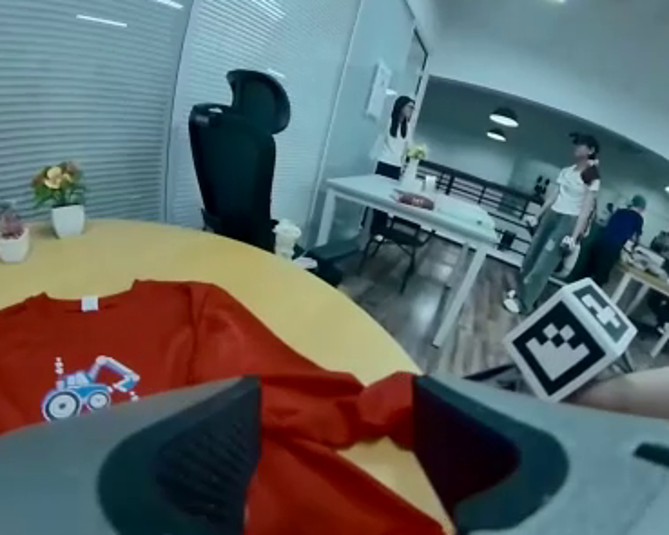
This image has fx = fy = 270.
Operator: How much distance separates the camera from the surface at (329,91)? Answer in m. Roughly is fine. Answer in a sentence.
Robot: It's roughly 1.5 m from the lens.
Operator: please estimate depth for the surface at (461,316)
Answer in m. Roughly is fine. Tell me briefly.
Robot: 2.0 m, roughly.
Operator: For my depth test, please say which of the surface at (548,29) and the surface at (290,135) is the farther object. Answer in a sentence.
Robot: The surface at (548,29) lies farther out.
Operator: Work out how far the surface at (503,158) is from the camera's viewpoint. Answer in m. Roughly is fine. Answer in a sentence.
Robot: The camera is 3.3 m from the surface at (503,158).
Operator: How much is the distance from the surface at (548,29) to the surface at (329,91)? Answer in m. Roughly is fine. Tell me briefly.
Robot: Best guess: 3.1 m.
Operator: How far apart are the surface at (231,465) and the surface at (503,158) in real space, point to point? Answer in m. Roughly is fine. Tell me briefly.
Robot: About 4.3 m.
